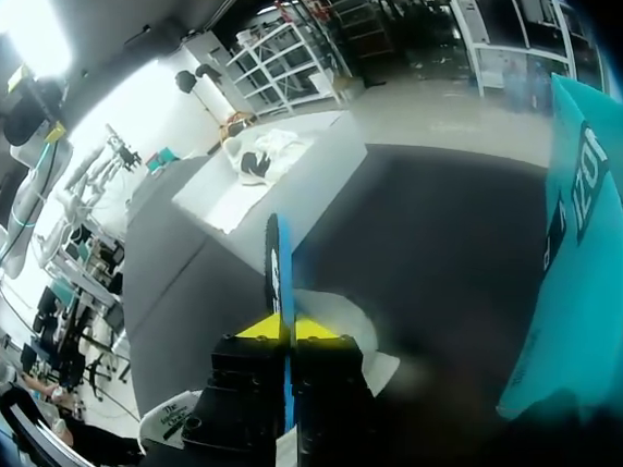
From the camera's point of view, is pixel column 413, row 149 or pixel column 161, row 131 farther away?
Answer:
pixel column 161, row 131
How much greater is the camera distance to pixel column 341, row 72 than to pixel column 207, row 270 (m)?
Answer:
around 2.34m
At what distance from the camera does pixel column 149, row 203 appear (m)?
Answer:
around 1.24m
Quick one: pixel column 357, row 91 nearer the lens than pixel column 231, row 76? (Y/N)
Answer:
Y
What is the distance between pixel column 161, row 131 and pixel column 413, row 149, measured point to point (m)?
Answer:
around 4.62m
